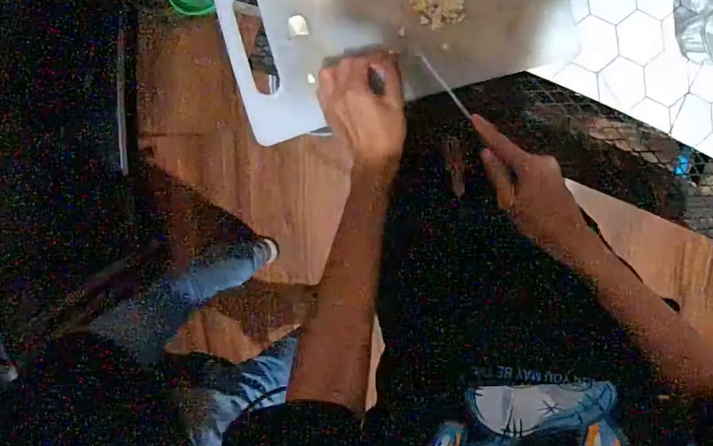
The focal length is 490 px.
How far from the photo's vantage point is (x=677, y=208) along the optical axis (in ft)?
1.71

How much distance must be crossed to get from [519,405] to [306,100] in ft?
1.33

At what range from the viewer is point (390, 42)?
1.720ft

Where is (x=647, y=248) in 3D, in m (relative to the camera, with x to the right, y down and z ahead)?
(0.894, 0.077, 1.320)

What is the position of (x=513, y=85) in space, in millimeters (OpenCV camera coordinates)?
(175, -160, 525)

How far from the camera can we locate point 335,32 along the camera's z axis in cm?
53.5

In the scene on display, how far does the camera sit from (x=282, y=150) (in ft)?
5.20

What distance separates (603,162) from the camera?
1.743ft

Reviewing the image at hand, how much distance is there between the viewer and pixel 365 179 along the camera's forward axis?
1.604 feet

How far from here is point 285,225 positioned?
5.046ft

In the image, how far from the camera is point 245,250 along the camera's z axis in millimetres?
1436

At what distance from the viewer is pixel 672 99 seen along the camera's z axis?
47.5cm

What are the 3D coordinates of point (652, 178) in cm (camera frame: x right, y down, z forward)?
(35.8, -5.9, 51.8)
